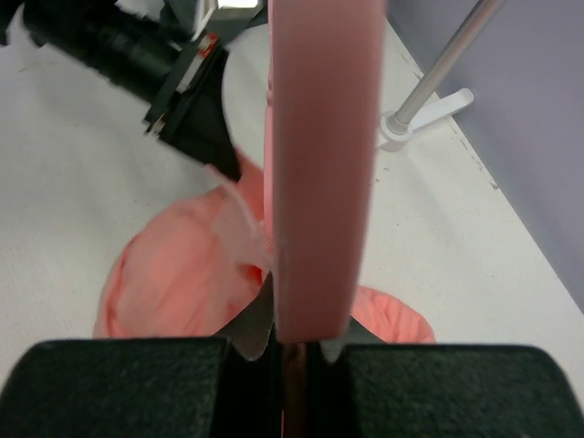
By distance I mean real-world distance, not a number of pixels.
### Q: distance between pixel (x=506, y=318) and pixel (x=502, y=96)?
34.8 cm

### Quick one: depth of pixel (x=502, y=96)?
57.0 cm

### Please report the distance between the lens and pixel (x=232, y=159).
35.1 cm

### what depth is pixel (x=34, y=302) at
35.7 cm

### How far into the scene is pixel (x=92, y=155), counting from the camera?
42.4 cm

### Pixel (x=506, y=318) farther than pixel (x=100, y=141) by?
7.5 cm

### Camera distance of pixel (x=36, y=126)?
41.7 cm

